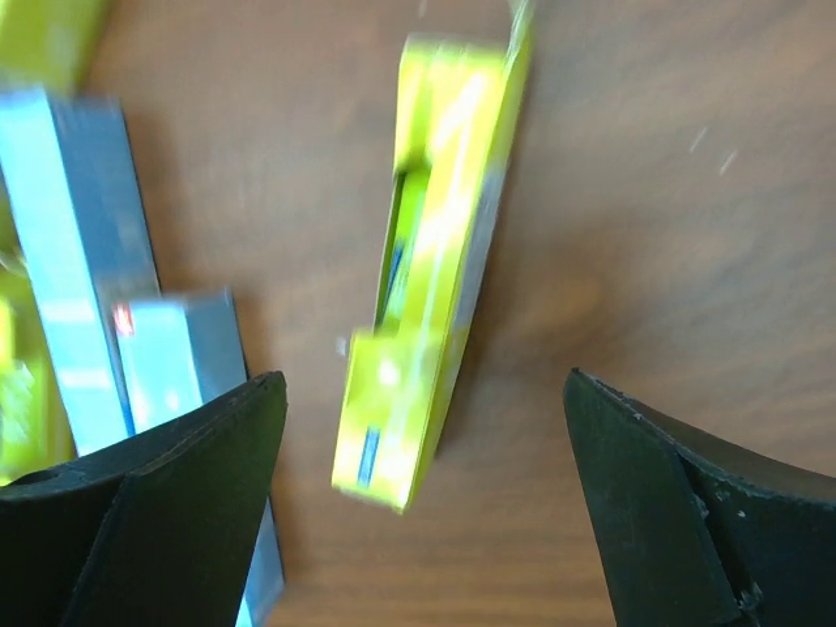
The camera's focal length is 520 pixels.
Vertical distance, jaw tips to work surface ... 6.5 centimeters
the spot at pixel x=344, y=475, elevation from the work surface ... 3.9 centimeters
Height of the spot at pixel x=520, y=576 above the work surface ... 0.0 centimeters
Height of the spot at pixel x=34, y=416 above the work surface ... 2.2 centimeters
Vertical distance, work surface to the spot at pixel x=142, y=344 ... 3.3 centimeters
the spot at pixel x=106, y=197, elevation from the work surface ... 2.1 centimeters
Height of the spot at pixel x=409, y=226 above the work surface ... 1.8 centimeters
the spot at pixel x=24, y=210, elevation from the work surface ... 3.8 centimeters
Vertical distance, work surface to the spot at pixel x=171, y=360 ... 3.2 centimeters
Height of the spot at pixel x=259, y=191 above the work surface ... 0.0 centimeters
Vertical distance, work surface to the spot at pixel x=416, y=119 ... 3.8 centimeters
